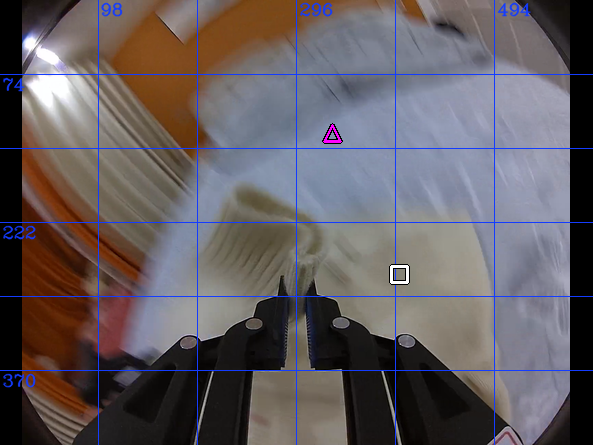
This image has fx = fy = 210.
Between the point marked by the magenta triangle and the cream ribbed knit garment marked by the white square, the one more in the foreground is the cream ribbed knit garment marked by the white square.
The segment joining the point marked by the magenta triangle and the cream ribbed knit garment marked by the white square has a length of 0.410 m.
